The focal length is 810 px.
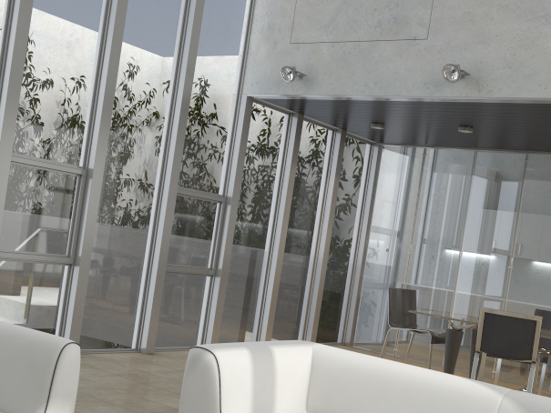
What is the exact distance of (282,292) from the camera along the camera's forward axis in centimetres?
944

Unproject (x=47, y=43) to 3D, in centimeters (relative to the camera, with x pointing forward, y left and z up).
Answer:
(665, 183, 131)

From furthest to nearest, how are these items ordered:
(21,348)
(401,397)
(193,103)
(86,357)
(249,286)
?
(249,286)
(193,103)
(86,357)
(401,397)
(21,348)

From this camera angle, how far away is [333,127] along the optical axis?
987cm

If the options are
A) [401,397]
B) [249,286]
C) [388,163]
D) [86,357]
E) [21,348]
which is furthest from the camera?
[388,163]

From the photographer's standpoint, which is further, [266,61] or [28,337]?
[266,61]

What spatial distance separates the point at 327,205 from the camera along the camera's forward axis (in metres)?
9.89

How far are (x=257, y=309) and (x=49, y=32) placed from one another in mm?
3884

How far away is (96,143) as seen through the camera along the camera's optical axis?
6981 mm

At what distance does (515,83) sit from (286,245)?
3.61m

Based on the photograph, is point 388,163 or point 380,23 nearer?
point 380,23

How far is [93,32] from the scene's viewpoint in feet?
22.9

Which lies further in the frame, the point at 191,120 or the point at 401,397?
the point at 191,120

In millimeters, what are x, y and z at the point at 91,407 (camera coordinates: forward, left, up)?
(5196, 1190, -1305)

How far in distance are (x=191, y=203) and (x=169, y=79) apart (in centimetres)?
123

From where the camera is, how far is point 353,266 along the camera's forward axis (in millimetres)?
10609

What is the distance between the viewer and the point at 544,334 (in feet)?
24.3

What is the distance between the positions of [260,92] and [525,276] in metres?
3.72

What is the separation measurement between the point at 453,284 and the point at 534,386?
8.03 feet

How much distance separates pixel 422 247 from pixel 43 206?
5030mm

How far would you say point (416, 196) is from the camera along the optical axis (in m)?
10.2

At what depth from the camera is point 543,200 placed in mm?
9203

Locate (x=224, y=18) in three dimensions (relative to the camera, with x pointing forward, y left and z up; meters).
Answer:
(8.26, 0.51, 1.88)
